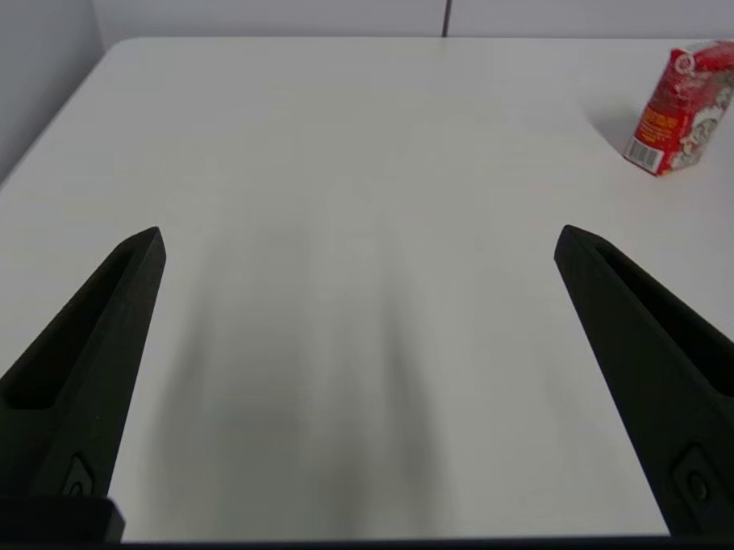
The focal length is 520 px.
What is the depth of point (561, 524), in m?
0.213
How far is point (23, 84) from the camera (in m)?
0.454
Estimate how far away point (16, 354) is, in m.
0.281
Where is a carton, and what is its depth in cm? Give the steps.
Location: (686, 106)
Opposite edges: (655, 87), (721, 119)
Size in pixels = √((721 − 655)² + (119 − 87)²) = 73 px
Real size ≈ 5.4 cm
Depth = focal length × real size / size in pixels = 520 × 5.4 / 73 = 38.5 cm
